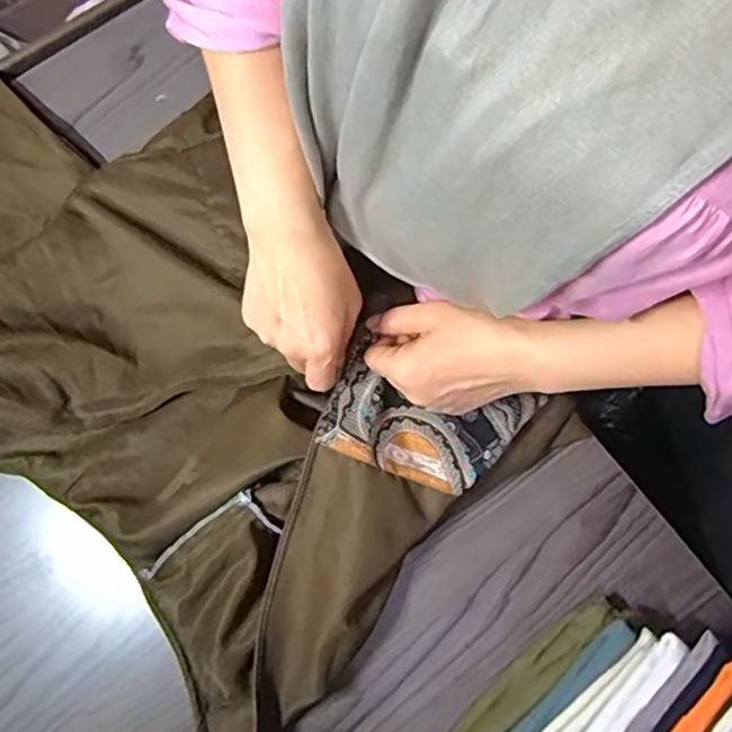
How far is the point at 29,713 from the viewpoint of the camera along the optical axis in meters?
0.509

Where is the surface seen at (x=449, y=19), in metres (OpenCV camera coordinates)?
(0.029, -0.121, 0.212)

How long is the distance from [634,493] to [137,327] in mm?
436

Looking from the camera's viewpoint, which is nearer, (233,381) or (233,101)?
(233,101)

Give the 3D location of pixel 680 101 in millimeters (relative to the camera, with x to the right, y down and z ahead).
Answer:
(91, -77, 178)

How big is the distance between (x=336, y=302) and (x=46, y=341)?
0.269 meters

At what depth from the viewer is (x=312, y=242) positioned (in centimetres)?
41.1

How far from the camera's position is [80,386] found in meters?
0.538

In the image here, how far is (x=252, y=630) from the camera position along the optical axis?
0.488 m

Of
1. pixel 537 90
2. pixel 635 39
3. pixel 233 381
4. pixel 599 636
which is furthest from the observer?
pixel 233 381

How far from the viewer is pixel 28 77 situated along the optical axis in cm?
60.8

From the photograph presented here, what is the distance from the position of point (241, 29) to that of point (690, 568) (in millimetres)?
505

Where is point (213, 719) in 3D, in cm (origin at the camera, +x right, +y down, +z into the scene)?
(-11.5, 26.4, 50.5)

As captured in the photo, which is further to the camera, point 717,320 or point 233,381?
point 233,381

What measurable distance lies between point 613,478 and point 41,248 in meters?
0.515

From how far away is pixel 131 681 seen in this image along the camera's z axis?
20.17 inches

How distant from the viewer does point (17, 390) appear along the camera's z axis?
53.1cm

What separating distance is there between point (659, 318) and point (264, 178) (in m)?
0.251

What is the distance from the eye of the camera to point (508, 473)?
0.517m

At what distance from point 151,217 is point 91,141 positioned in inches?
4.72

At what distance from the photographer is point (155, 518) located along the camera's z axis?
50.3cm

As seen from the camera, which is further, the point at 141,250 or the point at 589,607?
the point at 141,250

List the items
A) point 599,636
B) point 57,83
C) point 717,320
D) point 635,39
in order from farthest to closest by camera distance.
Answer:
point 57,83 → point 599,636 → point 717,320 → point 635,39
